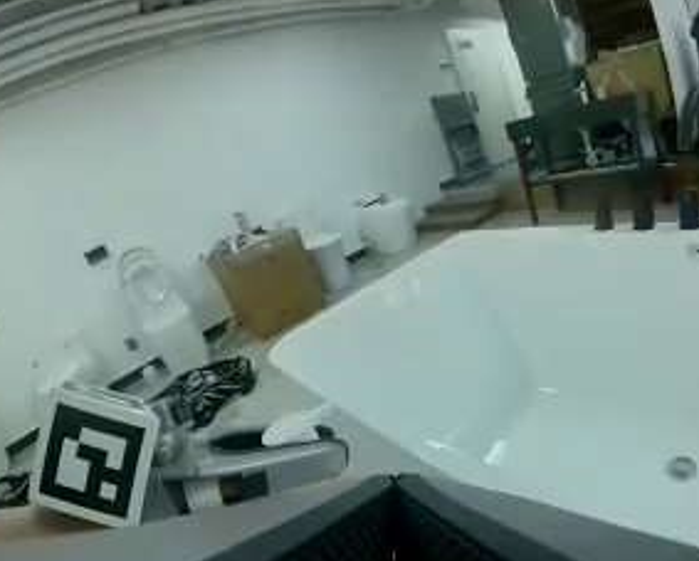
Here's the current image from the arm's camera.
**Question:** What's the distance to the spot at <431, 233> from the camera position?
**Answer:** I'd say 145.6 inches.

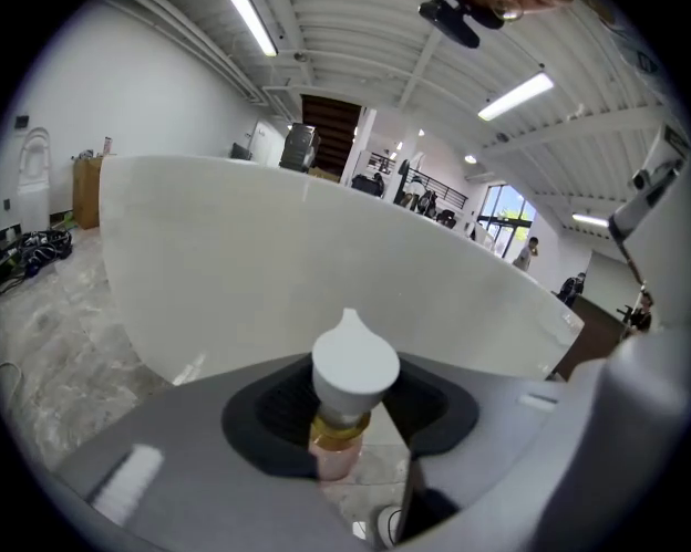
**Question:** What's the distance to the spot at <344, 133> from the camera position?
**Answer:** I'd say 121.4 inches.

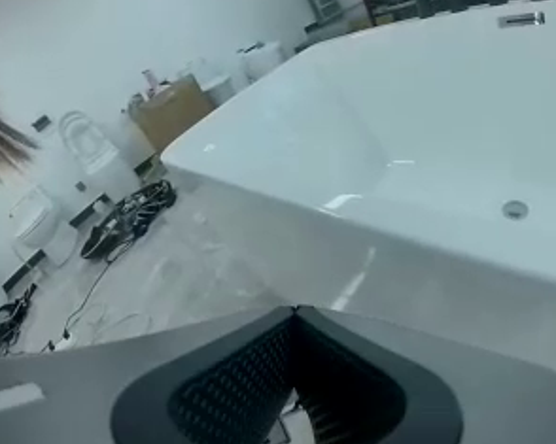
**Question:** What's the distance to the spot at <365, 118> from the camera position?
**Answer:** I'd say 36.8 inches.

